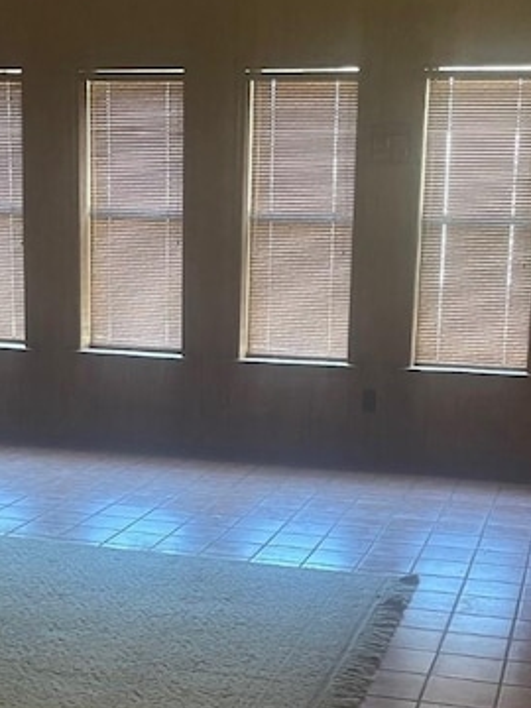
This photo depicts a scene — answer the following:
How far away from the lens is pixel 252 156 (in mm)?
6123

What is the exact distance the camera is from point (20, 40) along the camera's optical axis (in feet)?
20.6

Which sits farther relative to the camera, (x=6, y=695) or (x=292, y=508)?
(x=292, y=508)

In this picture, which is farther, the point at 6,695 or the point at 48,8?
the point at 48,8

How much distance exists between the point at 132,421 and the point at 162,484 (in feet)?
2.65

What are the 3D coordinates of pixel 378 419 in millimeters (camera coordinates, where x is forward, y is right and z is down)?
(6106, 571, 338)

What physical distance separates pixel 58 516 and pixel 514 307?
245cm

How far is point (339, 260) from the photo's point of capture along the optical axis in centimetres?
611

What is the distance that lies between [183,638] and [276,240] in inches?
116

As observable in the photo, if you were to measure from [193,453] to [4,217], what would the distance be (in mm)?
1619

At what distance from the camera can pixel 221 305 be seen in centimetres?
623

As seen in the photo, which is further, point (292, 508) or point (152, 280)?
point (152, 280)

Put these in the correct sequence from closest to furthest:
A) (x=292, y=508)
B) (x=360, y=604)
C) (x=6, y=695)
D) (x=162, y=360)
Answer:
(x=6, y=695) < (x=360, y=604) < (x=292, y=508) < (x=162, y=360)

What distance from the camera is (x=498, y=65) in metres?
5.77

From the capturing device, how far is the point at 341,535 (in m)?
4.86

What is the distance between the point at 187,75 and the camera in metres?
6.11

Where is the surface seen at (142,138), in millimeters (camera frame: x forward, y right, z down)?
(6233, -633, -1098)

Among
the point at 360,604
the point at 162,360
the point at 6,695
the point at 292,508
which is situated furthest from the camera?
the point at 162,360

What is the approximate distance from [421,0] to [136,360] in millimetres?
2269

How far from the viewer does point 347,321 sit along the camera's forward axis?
6.13 m

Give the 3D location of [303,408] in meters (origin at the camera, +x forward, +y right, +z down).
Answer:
(6.18, 0.20, 0.28)

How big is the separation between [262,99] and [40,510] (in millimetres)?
2366

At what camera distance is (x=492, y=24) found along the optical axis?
5755mm
